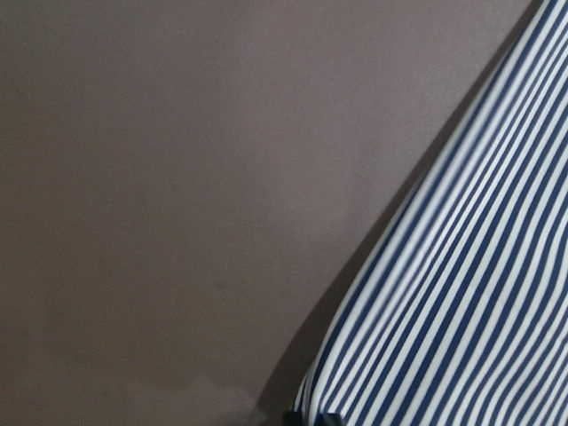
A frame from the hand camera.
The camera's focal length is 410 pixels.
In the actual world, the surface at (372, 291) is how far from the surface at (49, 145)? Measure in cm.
Just about 14.2 cm.
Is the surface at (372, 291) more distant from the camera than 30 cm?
No.
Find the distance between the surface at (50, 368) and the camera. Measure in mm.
I'd say 157 mm.
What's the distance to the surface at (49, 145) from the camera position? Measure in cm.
Around 16.1 cm.
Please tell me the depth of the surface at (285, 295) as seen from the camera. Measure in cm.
17.0 cm from the camera.
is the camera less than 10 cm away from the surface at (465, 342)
No.
